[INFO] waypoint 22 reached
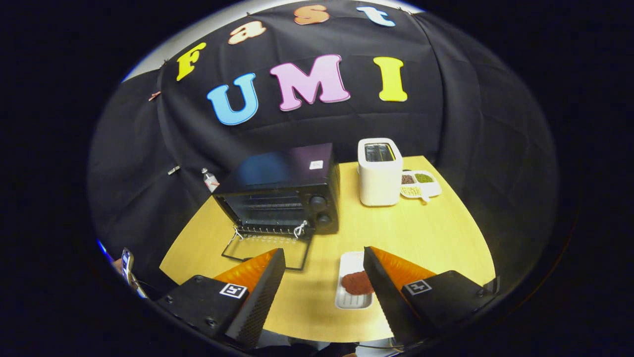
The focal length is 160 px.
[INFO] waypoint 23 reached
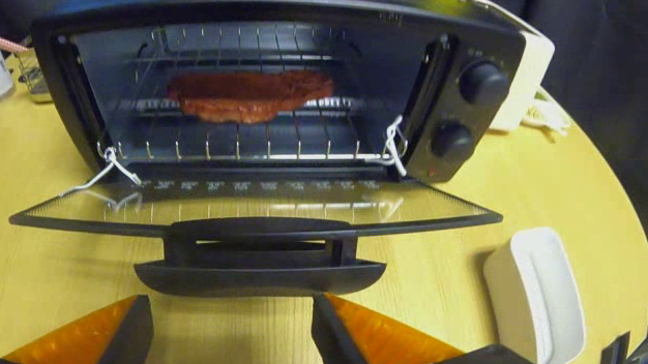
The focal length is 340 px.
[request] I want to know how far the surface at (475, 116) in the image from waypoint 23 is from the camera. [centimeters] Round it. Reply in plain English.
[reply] The depth is 26 cm.
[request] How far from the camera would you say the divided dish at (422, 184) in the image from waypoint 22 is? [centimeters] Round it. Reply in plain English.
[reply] 46 cm or so.
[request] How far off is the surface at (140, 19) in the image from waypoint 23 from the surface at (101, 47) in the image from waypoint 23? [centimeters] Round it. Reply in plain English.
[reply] roughly 9 cm
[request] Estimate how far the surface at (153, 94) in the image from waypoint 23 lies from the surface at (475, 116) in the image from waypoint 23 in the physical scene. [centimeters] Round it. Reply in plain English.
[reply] Approximately 31 cm.
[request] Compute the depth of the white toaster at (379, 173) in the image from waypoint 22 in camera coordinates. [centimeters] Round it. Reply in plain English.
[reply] 40 cm.
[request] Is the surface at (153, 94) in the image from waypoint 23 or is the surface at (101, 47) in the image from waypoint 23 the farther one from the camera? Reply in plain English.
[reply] The surface at (153, 94) in the image from waypoint 23 sits farther back.
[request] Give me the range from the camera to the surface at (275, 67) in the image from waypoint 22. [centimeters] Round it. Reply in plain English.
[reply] About 58 cm.
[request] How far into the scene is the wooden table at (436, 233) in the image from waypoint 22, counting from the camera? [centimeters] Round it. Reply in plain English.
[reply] The camera is 33 cm from the wooden table at (436, 233) in the image from waypoint 22.
